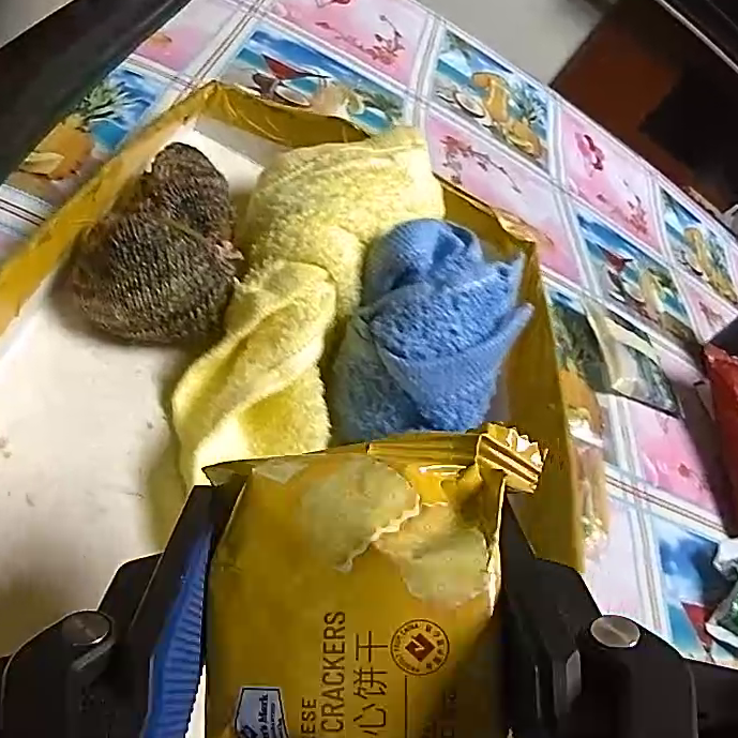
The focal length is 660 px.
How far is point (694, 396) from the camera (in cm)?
42.0
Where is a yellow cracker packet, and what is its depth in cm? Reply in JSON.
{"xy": [356, 720], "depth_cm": 7.8}
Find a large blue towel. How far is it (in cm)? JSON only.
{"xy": [434, 329], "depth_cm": 20.9}
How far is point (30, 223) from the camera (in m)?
0.228
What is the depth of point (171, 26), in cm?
38.1
